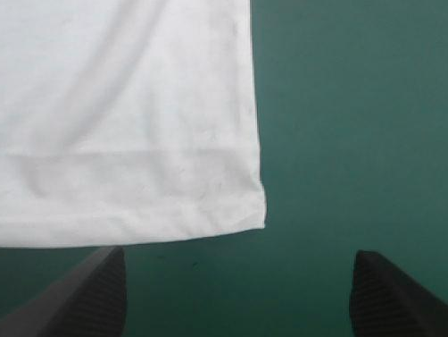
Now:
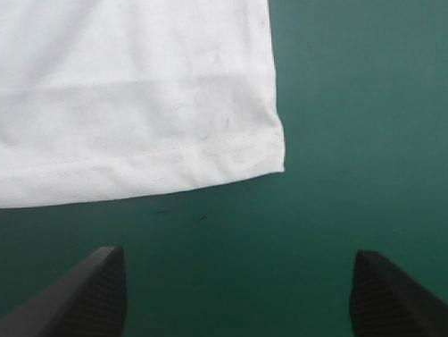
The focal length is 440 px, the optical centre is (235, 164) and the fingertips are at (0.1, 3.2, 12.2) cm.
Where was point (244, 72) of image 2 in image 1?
[235, 148]
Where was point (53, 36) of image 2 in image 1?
[84, 113]
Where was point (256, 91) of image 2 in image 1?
[244, 163]
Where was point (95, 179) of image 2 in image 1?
[108, 226]
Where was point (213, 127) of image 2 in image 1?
[207, 189]
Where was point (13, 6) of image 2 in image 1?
[55, 90]
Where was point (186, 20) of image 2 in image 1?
[190, 106]
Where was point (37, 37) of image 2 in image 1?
[72, 113]
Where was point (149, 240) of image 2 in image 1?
[149, 280]
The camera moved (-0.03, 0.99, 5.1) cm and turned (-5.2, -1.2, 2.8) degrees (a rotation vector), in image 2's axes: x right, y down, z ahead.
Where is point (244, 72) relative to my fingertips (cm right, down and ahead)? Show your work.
Same point in image 1: (235, 148)
Lens distortion: small
Corrected for the turn = (235, 148) rotated by (5.2, 1.2, -2.8) degrees = (242, 108)
Disparity in y = 108 - 72 = 36 px
Pixels from centre = 108 - 164 = -56 px
Depth = (focal length * move down - pixels from centre * move ahead) / disparity = (440 * 0.99 - (-56) * 5.1) / 36 = (435.6 - (-285.6)) / 36 = 721.2 / 36 = 20.0 cm
Right of the camera = (x - centre x) * depth / focal length = (244 - 235) * 20.0 / 440 = 0.4 cm
Down from the camera = (y - centre y) * depth / focal length = (72 - 164) * 20.0 / 440 = -4.2 cm
Offset = (right, down, depth) - fingertips = (0.4, -4.2, 20.0) - (0.1, 3.2, 12.2) = (0.3, -7.4, 7.8) cm
Between the fingers? no
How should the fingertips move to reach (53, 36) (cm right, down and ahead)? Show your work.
Same point in image 1: (84, 113)
Lens distortion: small
Corrected for the turn = (84, 113) rotated by (5.2, 1.2, -2.8) degrees = (89, 80)
Disparity in y = 80 - 36 = 44 px
Pixels from centre = 80 - 164 = -84 px
Depth = (focal length * move down - pixels from centre * move ahead) / disparity = (440 * 0.99 - (-84) * 5.1) / 44 = (435.6 - (-428.4)) / 44 = 864 / 44 = 19.6 cm
Right of the camera = (x - centre x) * depth / focal length = (53 - 235) * 19.6 / 440 = -8.1 cm
Down from the camera = (y - centre y) * depth / focal length = (36 - 164) * 19.6 / 440 = -5.7 cm
Offset = (right, down, depth) - fingertips = (-8.1, -5.7, 19.6) - (0.1, 3.2, 12.2) = (-8.2, -8.9, 7.4) cm
Between the fingers? no
